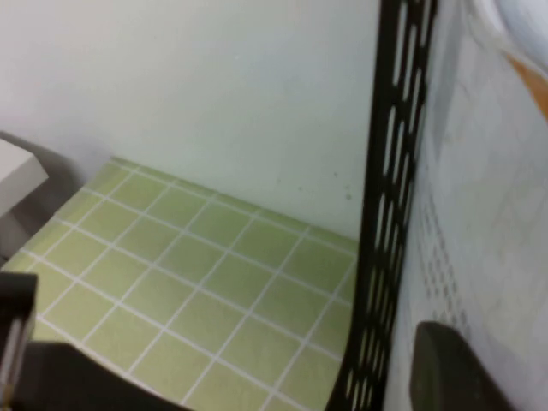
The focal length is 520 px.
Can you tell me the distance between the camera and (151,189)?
0.541 meters

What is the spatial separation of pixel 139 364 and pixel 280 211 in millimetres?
187

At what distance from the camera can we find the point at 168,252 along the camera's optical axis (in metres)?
0.485

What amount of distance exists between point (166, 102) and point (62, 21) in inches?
4.23

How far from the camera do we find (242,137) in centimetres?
44.4

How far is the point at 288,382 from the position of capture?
390 mm

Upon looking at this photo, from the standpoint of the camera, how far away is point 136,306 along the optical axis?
449mm

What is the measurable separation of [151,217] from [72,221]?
8.2 centimetres

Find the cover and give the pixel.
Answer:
[488, 215]

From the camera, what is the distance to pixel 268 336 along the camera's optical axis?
0.417m

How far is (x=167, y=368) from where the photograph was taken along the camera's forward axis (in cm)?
40.7

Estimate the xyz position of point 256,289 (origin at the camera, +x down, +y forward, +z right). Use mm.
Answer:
(68, 447, -9)

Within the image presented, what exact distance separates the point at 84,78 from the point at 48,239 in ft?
0.527

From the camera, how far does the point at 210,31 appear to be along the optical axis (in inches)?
14.72

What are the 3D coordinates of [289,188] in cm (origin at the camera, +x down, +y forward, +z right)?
(-2.0, 46.7, 2.1)
